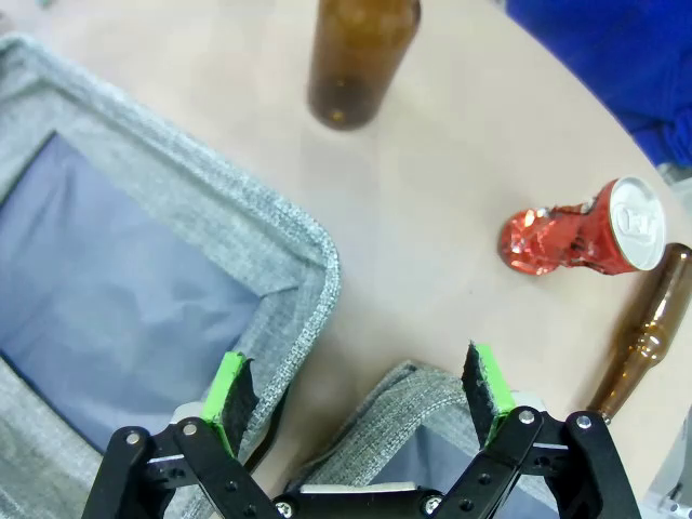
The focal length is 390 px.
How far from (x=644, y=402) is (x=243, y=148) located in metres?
0.433

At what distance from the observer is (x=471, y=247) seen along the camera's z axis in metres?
0.282

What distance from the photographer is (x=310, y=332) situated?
0.536 feet

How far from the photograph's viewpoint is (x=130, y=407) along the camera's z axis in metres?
0.230

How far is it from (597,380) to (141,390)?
0.366 m

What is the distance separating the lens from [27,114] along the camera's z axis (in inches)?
9.01

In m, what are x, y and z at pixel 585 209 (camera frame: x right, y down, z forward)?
(0.139, -0.034, 0.199)

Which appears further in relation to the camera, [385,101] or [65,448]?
[385,101]

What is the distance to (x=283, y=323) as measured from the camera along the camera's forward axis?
234 mm

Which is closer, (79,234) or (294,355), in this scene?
(294,355)

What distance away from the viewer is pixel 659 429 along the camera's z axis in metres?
0.300

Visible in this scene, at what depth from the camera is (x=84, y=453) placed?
208 millimetres

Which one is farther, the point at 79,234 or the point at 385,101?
the point at 385,101

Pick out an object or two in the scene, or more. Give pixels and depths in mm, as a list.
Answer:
- crushed red metal can (580, 231): 198 mm

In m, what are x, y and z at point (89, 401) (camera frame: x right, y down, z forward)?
(-0.181, 0.094, 0.225)

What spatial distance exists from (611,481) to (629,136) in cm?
39.8

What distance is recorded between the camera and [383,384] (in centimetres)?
25.5

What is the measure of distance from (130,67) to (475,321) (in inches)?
13.23
